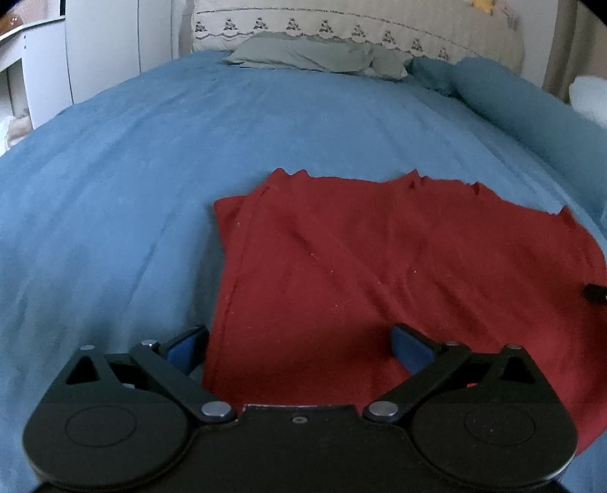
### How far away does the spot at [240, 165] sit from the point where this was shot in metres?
I'd estimate 0.268m.

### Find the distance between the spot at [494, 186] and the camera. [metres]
0.317m or so.

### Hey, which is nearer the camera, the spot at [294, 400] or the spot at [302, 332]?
The spot at [294, 400], it seems.

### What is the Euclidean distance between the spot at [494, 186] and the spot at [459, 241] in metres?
About 0.199m.

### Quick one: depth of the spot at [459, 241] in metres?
That's 0.205m.

